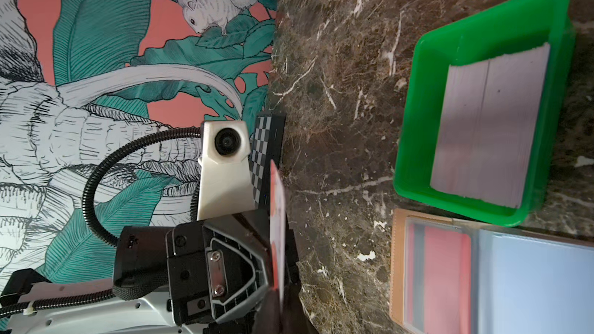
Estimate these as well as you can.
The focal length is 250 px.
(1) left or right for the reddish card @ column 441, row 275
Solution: right
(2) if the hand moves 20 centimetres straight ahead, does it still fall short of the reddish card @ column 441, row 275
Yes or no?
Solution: no
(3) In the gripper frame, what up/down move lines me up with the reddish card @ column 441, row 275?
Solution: down: 8.5 centimetres
